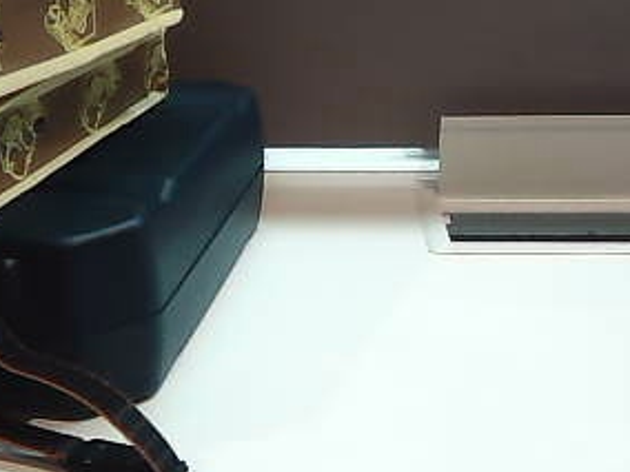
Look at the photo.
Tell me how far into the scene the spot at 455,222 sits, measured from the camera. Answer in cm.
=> Approximately 65.8 cm.
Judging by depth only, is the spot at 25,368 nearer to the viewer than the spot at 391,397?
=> Yes.
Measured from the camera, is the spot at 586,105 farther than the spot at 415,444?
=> Yes.
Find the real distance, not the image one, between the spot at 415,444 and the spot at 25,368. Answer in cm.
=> Approximately 16.5 cm.
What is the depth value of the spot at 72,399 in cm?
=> Approximately 43.4 cm.
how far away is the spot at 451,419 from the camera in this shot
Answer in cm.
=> Approximately 44.3 cm.
